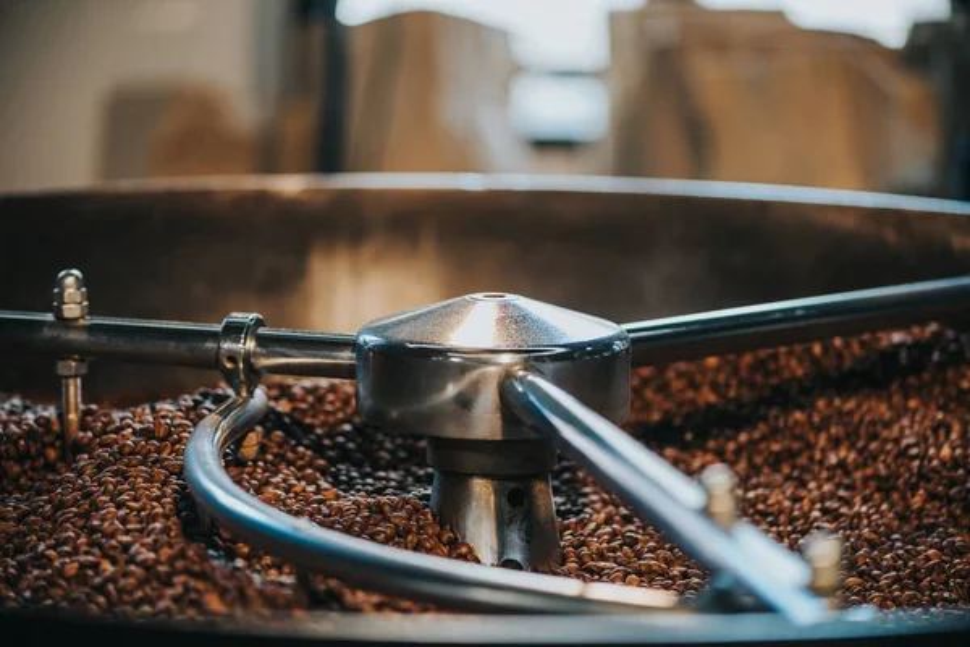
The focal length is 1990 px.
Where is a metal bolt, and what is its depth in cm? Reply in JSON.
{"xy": [70, 366], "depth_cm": 139.4}
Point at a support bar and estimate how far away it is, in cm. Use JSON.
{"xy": [650, 490], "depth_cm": 99.6}
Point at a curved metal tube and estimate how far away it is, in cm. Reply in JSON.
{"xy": [374, 555], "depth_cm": 99.2}
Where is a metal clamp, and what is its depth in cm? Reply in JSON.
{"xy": [240, 351], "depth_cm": 132.0}
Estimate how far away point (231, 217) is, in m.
1.792
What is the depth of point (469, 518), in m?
1.274
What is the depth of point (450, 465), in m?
1.273
